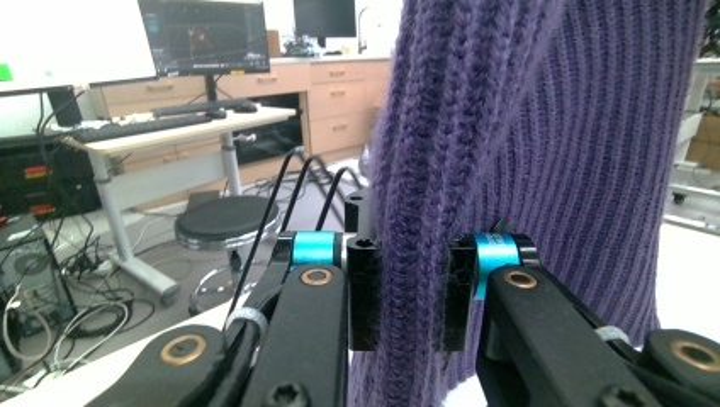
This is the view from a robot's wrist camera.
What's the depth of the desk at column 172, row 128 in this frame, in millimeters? Maybe 1332 mm.
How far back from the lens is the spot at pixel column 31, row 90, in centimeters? About 121 cm.
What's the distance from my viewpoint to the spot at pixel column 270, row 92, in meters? About 2.58 m.
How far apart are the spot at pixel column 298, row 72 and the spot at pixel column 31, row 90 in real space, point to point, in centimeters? 171 cm or so.
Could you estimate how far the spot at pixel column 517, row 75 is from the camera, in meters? Maybe 0.07 m.
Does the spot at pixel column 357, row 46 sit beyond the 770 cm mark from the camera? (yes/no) no
